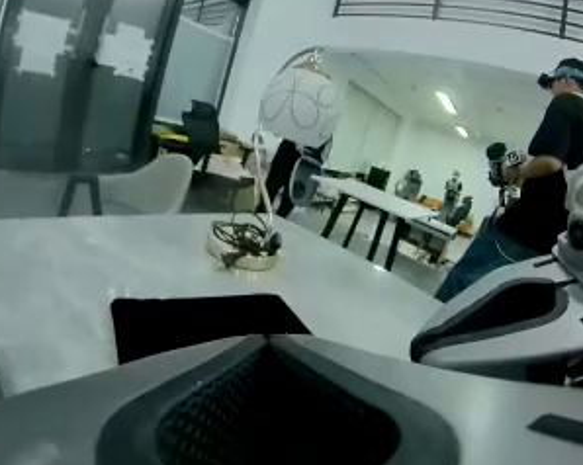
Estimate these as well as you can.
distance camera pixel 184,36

approx. 274 cm

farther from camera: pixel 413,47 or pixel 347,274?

pixel 413,47

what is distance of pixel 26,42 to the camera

approx. 164 cm

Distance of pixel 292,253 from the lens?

approx. 67 cm

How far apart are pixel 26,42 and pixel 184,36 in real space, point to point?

approx. 167 cm

